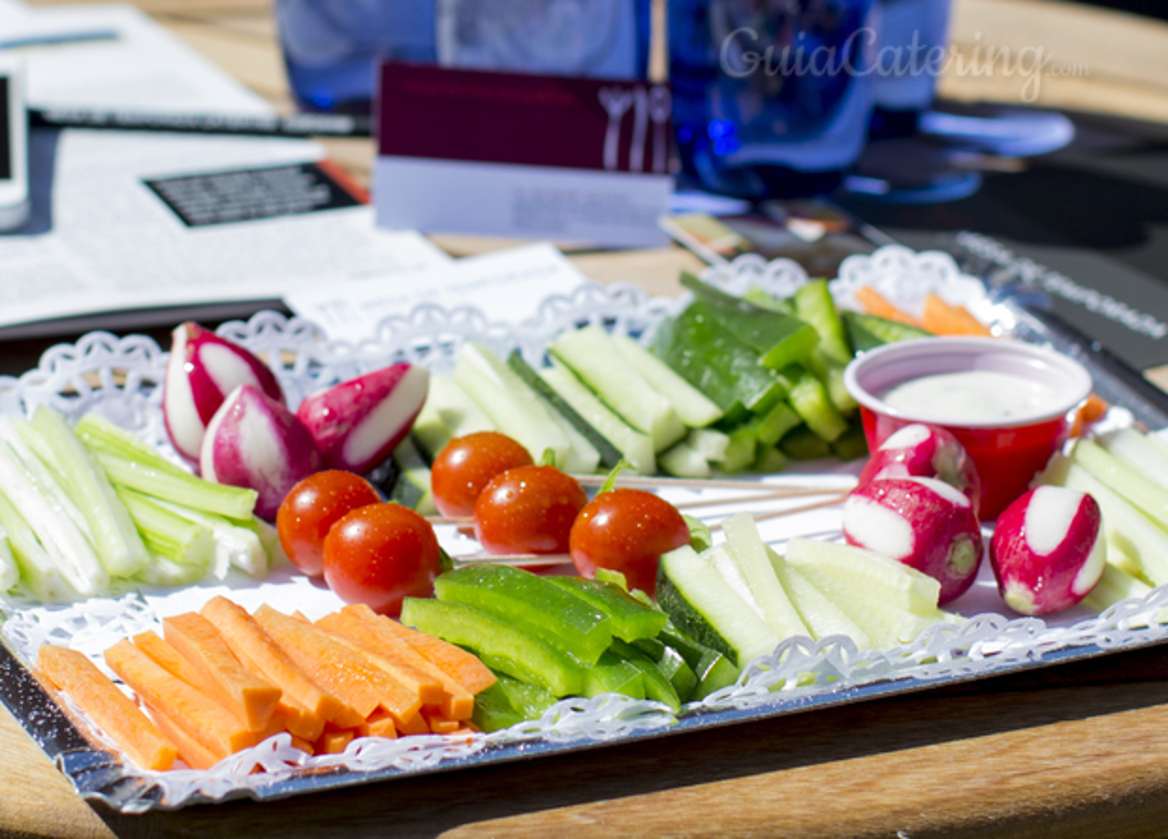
closest to lens, point x=279, y=557 or the carrot stick @ x=339, y=666 = carrot stick @ x=339, y=666
the red plastic dip cup depth from viewpoint (m) = 0.493
closest between the celery stick @ x=93, y=495 and the place card = celery stick
the white paper @ x=446, y=288 z-depth (m) = 0.638
point x=27, y=315/point x=313, y=76 closer to camera = point x=27, y=315
point x=770, y=147 camera depth (m) = 0.690
